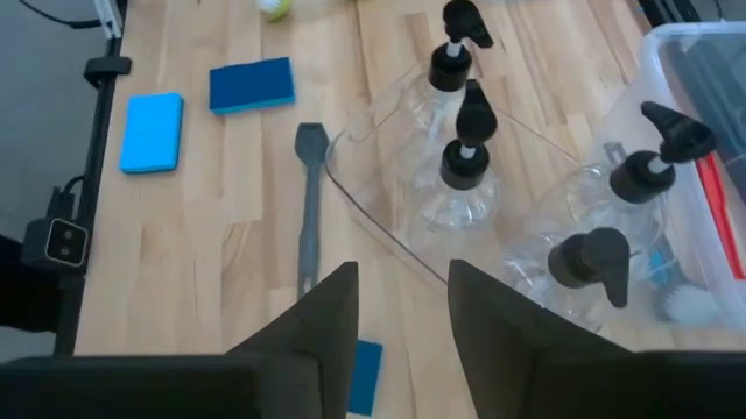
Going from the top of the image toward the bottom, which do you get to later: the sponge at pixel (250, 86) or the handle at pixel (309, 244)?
the handle
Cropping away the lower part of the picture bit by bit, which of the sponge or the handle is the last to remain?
the sponge
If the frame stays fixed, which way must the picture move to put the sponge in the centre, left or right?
right
